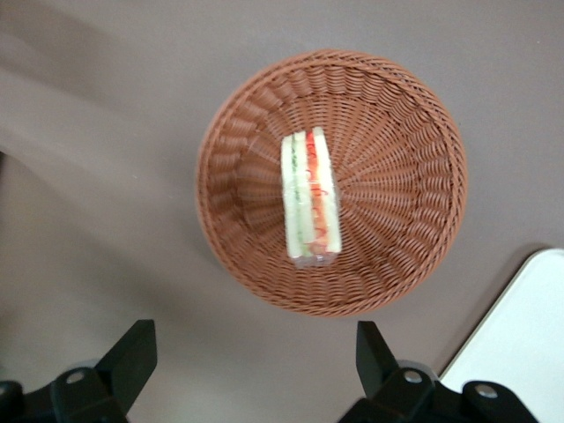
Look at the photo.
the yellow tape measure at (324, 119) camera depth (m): Not found.
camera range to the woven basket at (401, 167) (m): 0.40
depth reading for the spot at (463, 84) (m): 0.38
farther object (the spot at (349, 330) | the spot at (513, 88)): spot at (349, 330)
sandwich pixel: (308, 196)
